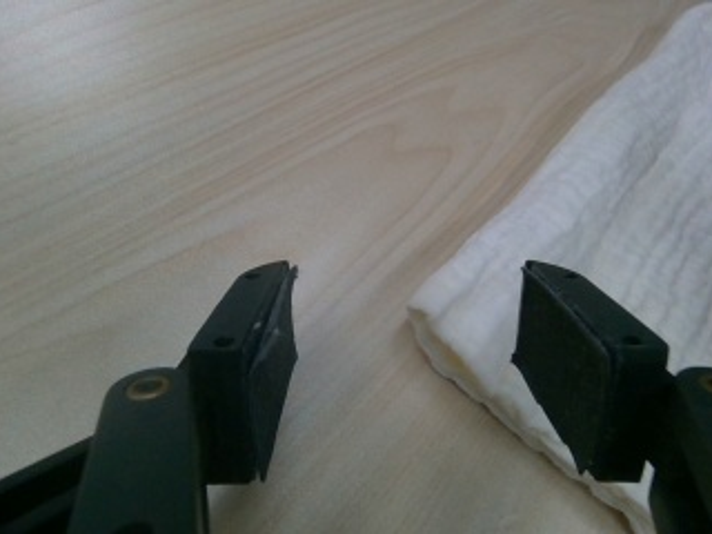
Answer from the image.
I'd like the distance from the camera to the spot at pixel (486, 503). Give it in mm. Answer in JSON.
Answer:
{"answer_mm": 128}
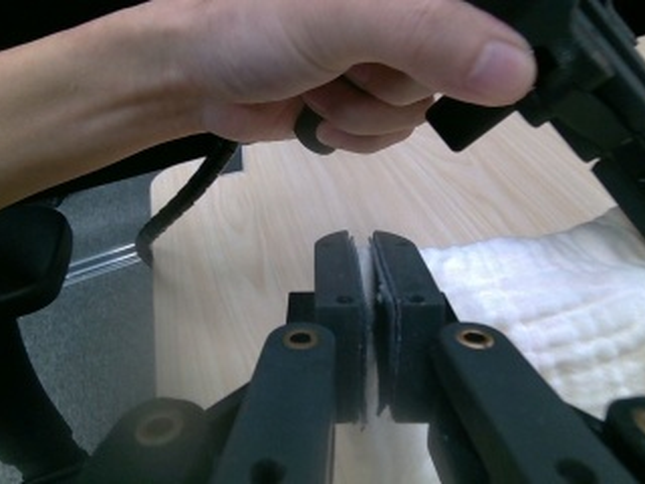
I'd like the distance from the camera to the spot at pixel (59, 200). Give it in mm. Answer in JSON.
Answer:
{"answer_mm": 1539}
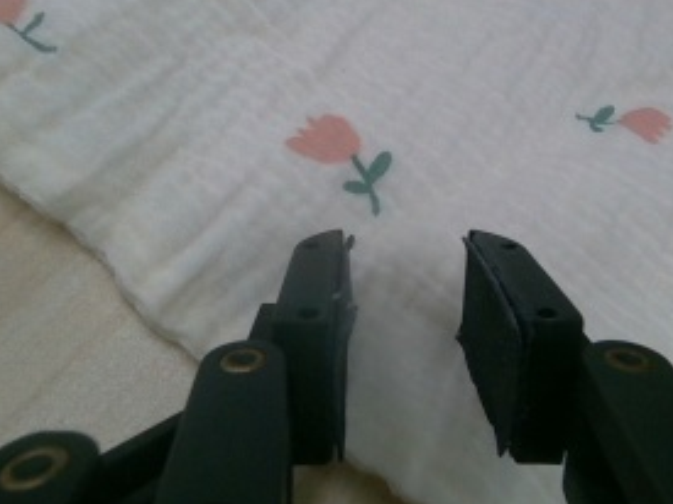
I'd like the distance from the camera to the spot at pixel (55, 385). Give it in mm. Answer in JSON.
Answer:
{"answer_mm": 99}
